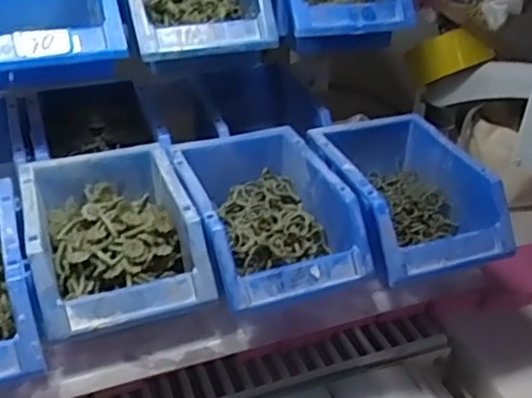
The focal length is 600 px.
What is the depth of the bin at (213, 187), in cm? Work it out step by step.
Opposite edges: (248, 132), (302, 301)
Physical span ≈ 15.2 cm
Span in pixels = sqrt((302 - 248)^2 + (301 - 132)^2) = 177 px
Depth = focal length * physical span / span in pixels = 600 * 15.2 / 177 = 51.5 cm
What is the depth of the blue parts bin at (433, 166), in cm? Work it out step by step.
Opposite edges: (308, 131), (514, 250)
Physical span ≈ 21.8 cm
Span in pixels = sqrt((514 - 308)^2 + (250 - 131)^2) = 238 px
Depth = focal length * physical span / span in pixels = 600 * 21.8 / 238 = 55.0 cm
